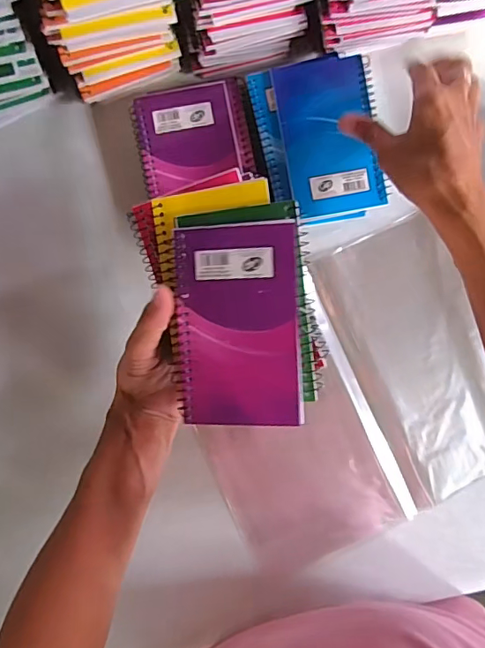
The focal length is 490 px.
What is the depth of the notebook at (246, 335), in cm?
31.9
